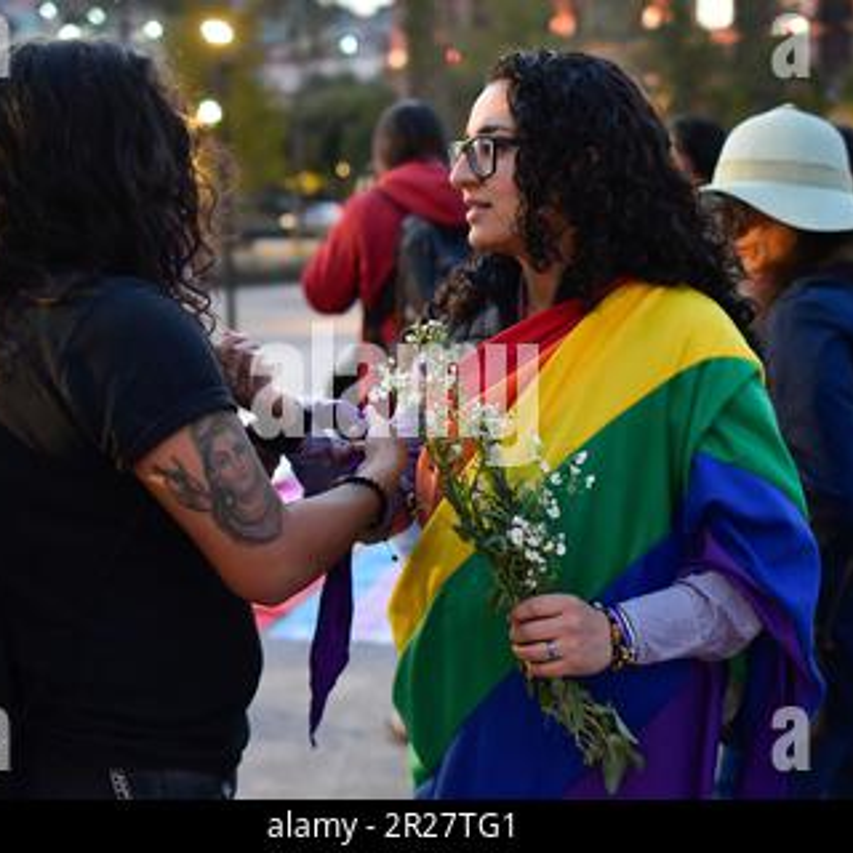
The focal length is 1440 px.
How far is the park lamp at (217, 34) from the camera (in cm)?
1320.3
